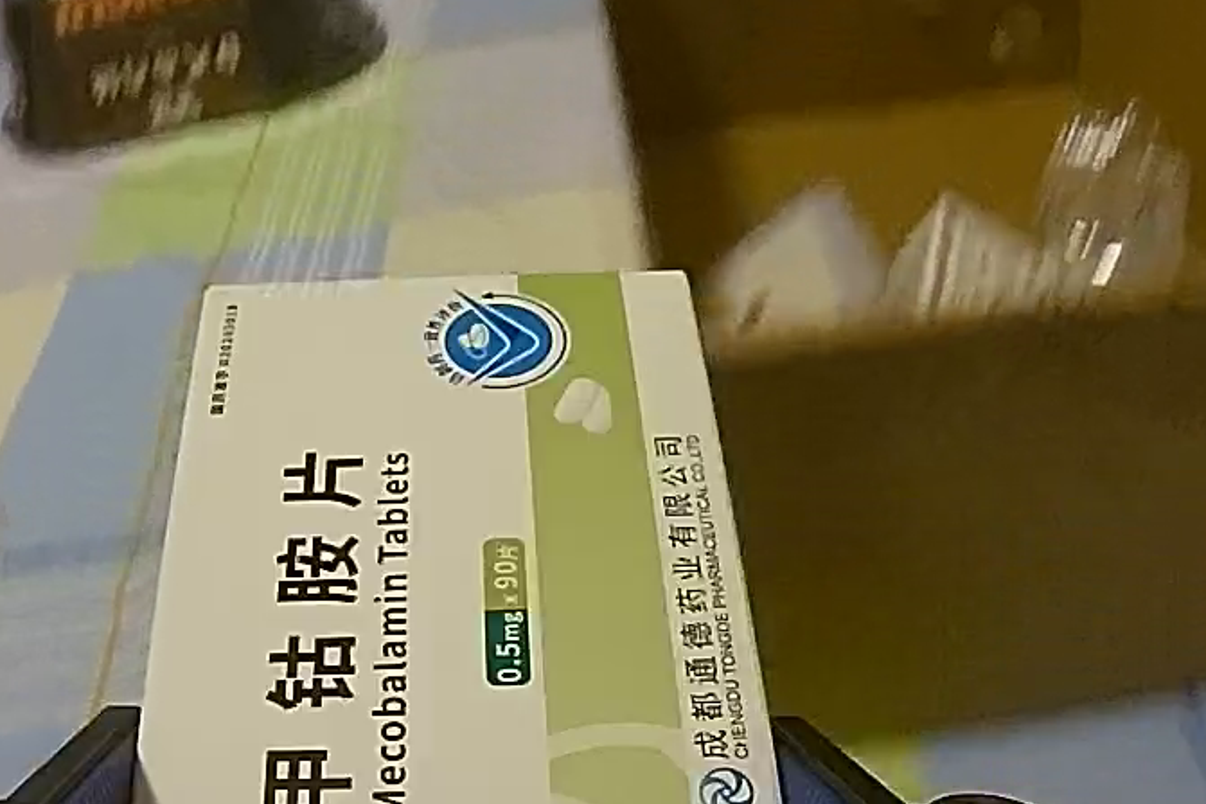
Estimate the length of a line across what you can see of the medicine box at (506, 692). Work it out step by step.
True span ≈ 6.3 cm
Endpoints: (143, 700), (763, 688)
Span in the image = √((763 - 143)² + (700 - 688)²) = 620 px
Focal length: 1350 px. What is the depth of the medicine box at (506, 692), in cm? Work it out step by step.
Depth = focal length × true span / span in the image = 1350 × 6.3 / 620 = 13.7 cm
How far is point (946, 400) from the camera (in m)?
0.248
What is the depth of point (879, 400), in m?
0.249
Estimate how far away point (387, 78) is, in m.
0.672
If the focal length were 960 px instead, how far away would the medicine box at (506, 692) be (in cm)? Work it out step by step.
Depth = focal length × true span / span in the image = 960 × 6.3 / 620 = 9.8 cm
